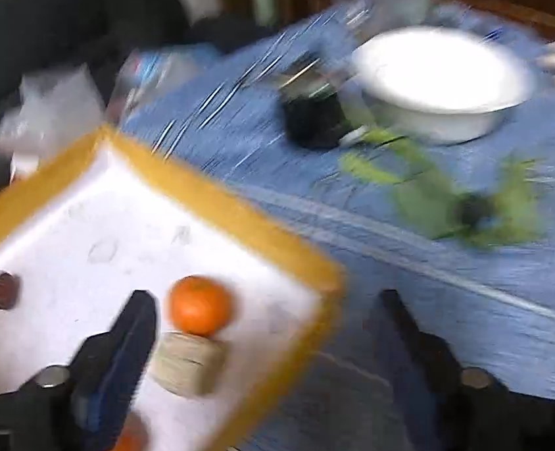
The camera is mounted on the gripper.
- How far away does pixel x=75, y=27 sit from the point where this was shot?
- about 0.837 m
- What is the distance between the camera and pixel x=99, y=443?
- about 0.067 m
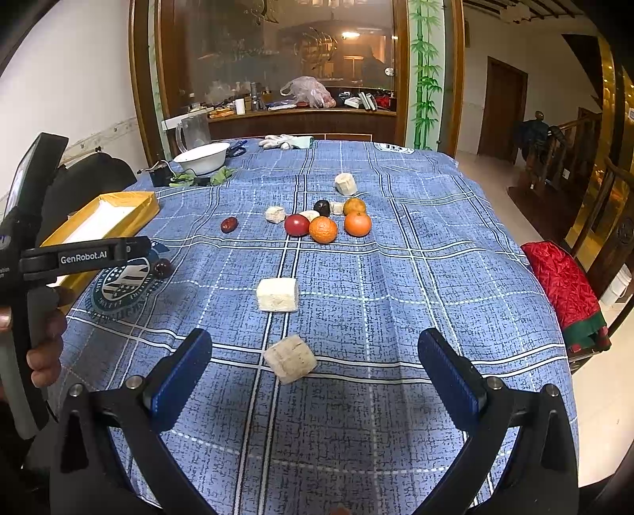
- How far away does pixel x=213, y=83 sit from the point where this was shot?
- about 1.026 m
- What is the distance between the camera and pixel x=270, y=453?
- about 0.121 m
